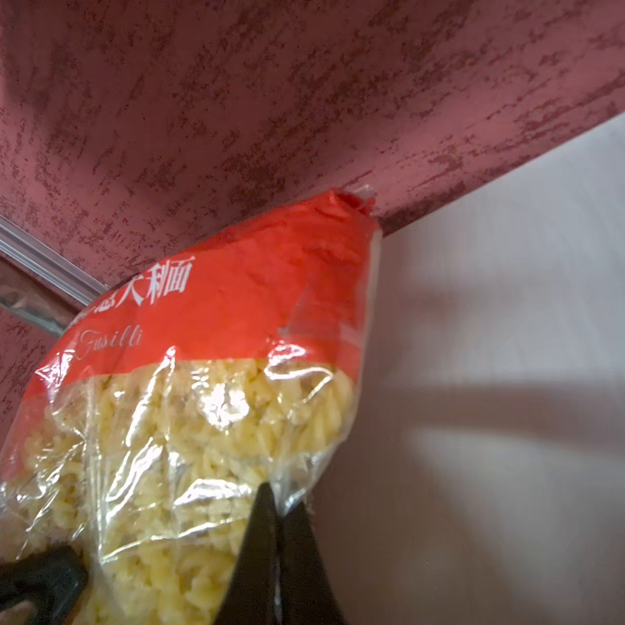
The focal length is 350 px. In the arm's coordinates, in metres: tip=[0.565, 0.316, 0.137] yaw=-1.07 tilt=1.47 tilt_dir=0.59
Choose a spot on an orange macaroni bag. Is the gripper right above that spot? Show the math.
Orange macaroni bag: at (192, 391)
Going straight down, the gripper lands at: (267, 504)
Offset right in the image ≈ -0.001 m
Offset up in the image ≈ 0.020 m
Image right, in the arm's axes = (cos(yaw), sin(yaw)) = (cos(-1.07), sin(-1.07)) = (0.480, -0.877)
Image up, in the arm's axes = (-sin(yaw), cos(yaw)) = (0.877, 0.480)
Move = offset right * image right + offset up * image up = -0.001 * (0.480, -0.877) + 0.020 * (0.877, 0.480) = (0.017, 0.010) m
New position = tip + move = (0.565, 0.316) + (0.017, 0.010) = (0.582, 0.326) m
Length of the move = sqrt(0.017^2 + 0.010^2) = 0.01972 m
Lined up (within 0.02 m)? 0.01972 < 0.02, so yes
